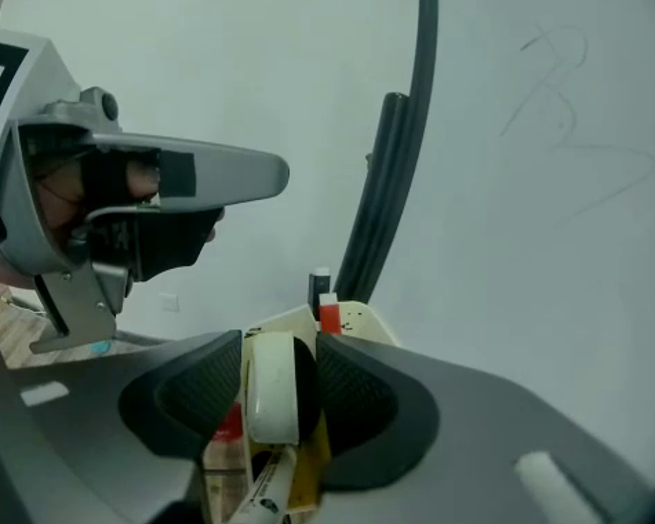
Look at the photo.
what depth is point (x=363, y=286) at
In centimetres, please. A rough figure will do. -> 19 cm
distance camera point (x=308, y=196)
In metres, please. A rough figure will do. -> 0.74 m
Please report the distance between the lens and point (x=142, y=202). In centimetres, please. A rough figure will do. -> 7 cm
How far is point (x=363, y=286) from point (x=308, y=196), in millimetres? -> 620 mm
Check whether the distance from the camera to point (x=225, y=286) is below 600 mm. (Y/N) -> N
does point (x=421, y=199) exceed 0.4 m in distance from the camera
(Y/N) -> Y
